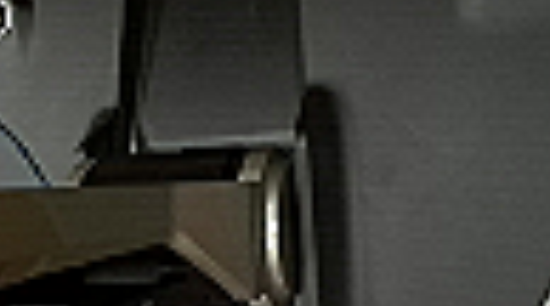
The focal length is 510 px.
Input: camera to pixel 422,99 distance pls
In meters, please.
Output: 0.403 meters
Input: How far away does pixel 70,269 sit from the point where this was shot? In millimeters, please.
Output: 247 millimeters
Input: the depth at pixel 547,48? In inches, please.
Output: 15.1 inches
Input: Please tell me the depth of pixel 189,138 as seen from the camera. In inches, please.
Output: 19.0 inches
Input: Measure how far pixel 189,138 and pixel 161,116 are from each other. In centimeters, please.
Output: 4.4 centimeters
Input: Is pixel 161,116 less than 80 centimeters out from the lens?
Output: yes
